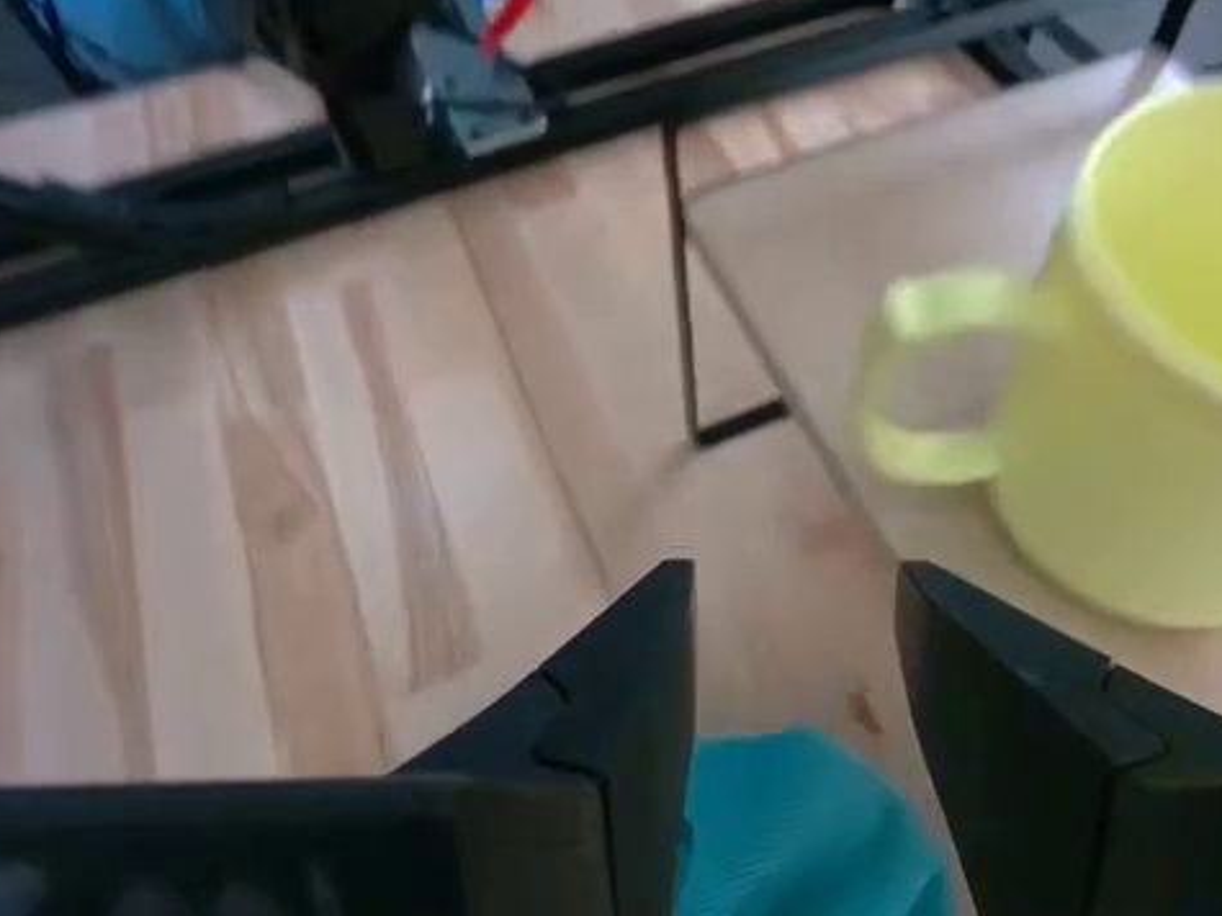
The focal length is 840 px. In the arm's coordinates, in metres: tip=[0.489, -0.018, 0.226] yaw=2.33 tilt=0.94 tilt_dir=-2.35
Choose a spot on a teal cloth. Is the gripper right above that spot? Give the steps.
Teal cloth: at (806, 842)
Where the gripper would land: (795, 823)
Error right in the image ≈ 0.004 m
Error up in the image ≈ -0.004 m
Image right, in the arm's axes = (cos(yaw), sin(yaw)) = (cos(2.33), sin(2.33)) = (-0.688, 0.725)
Image up, in the arm's axes = (-sin(yaw), cos(yaw)) = (-0.725, -0.688)
Move = error right × image right + error up × image up = 0.004 × (-0.688, 0.725) + (-0.004) × (-0.725, -0.688) = (0.000, 0.006) m
New position = tip + move = (0.489, -0.018) + (0.000, 0.006) = (0.489, -0.012) m
Distance to move = √(0.000² + 0.006²) = 0.006 m
Lined up (within 0.02 m)? 0.006 < 0.02, so yes
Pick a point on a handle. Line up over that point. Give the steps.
Handle: at (955, 302)
Where the gripper would land: (795, 823)
Error right in the image ≈ 0.031 m
Error up in the image ≈ 0.067 m
Image right, in the arm's axes = (cos(yaw), sin(yaw)) = (cos(2.33), sin(2.33)) = (-0.688, 0.725)
Image up, in the arm's axes = (-sin(yaw), cos(yaw)) = (-0.725, -0.688)
Move = error right × image right + error up × image up = 0.031 × (-0.688, 0.725) + 0.067 × (-0.725, -0.688) = (-0.070, -0.024) m
New position = tip + move = (0.489, -0.018) + (-0.070, -0.024) = (0.419, -0.042) m
Distance to move = √((-0.070)² + (-0.024)²) = 0.074 m
Already lined up (within 0.02 m)? 0.074 ≥ 0.02, so no
